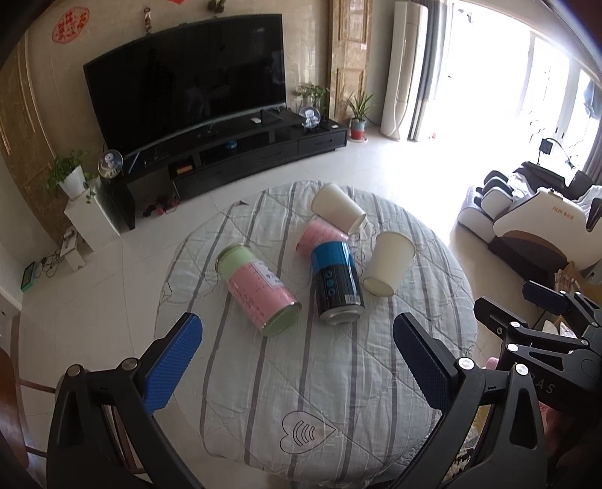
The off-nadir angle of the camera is 39 degrees.
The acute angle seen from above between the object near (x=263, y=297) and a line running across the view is 48 degrees.
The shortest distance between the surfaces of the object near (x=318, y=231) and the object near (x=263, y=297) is 7 centimeters.
